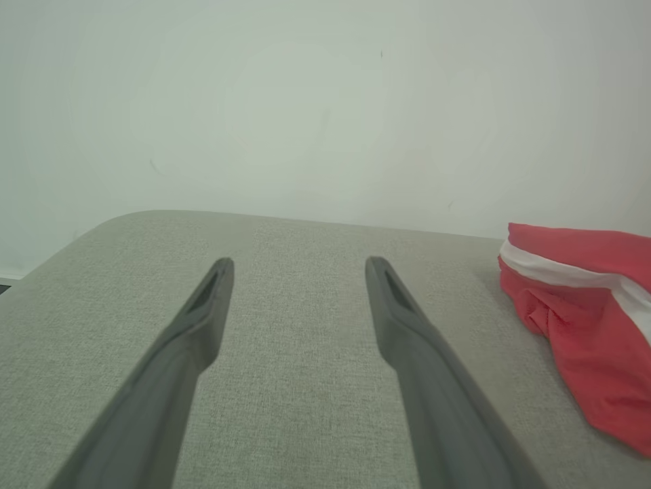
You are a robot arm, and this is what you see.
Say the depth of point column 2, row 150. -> 0.590m
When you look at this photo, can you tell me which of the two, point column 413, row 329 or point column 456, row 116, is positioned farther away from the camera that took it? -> Point column 456, row 116
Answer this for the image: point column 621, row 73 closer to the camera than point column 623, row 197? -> Yep
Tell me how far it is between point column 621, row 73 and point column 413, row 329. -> 0.771m
